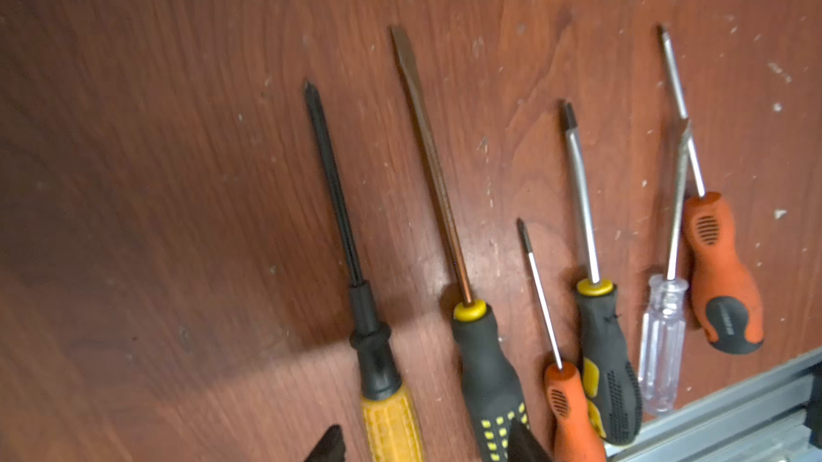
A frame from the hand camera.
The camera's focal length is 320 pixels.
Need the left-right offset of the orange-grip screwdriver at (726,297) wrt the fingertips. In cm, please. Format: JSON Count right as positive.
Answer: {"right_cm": 14.8}
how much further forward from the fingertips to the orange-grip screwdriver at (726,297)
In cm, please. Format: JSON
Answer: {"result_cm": 6.9}
